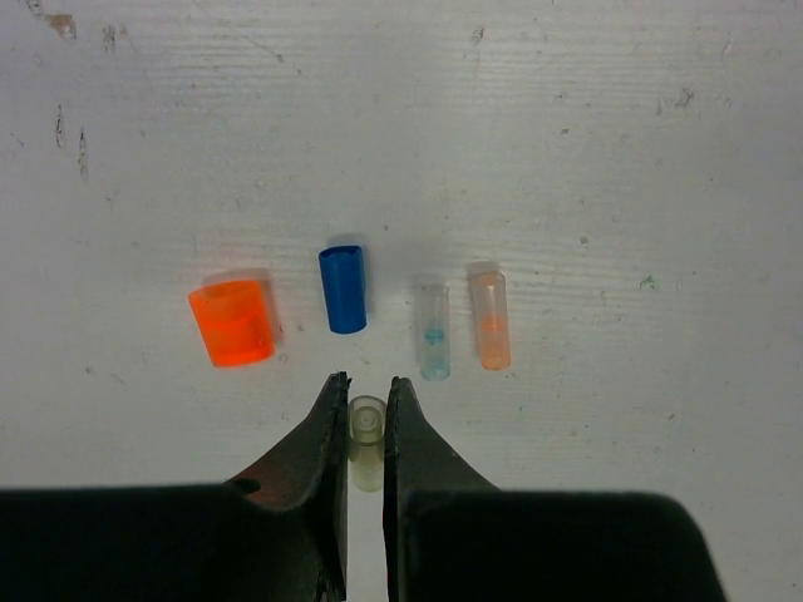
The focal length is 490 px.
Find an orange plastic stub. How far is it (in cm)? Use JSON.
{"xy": [230, 312], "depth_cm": 18.4}
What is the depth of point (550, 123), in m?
0.170
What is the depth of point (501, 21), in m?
0.157
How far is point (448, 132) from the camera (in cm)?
17.1
